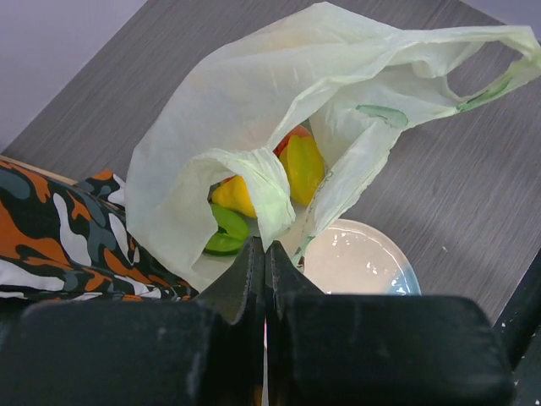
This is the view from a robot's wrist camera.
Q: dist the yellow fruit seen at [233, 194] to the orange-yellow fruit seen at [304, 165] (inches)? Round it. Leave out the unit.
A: 4
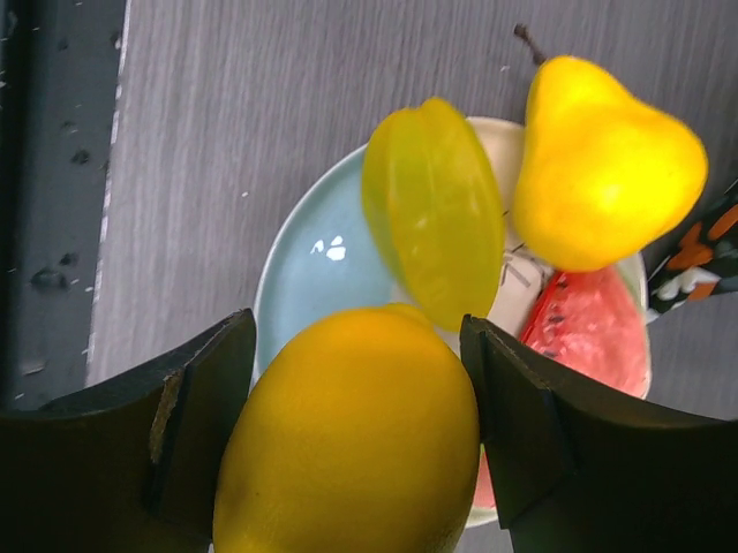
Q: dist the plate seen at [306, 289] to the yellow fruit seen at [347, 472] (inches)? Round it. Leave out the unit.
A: 5
